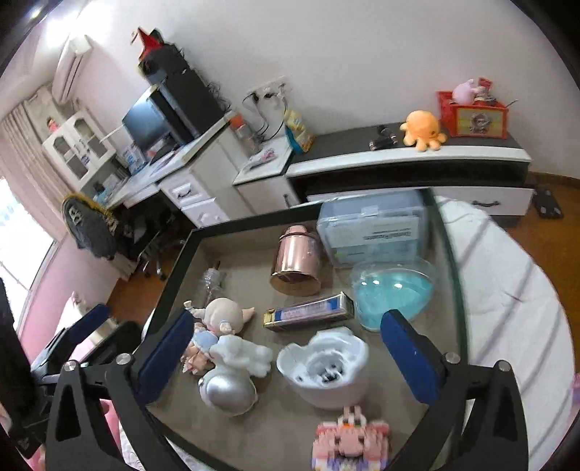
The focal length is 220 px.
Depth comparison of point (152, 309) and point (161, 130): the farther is point (152, 309).
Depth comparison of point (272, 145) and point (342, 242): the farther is point (272, 145).
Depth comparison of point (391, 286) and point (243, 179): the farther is point (243, 179).
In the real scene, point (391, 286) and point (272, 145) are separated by 1194 mm, point to point.
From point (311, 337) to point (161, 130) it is 1555 mm.
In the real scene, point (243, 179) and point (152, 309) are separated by 1254 mm, point to point.
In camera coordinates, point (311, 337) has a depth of 182 mm.
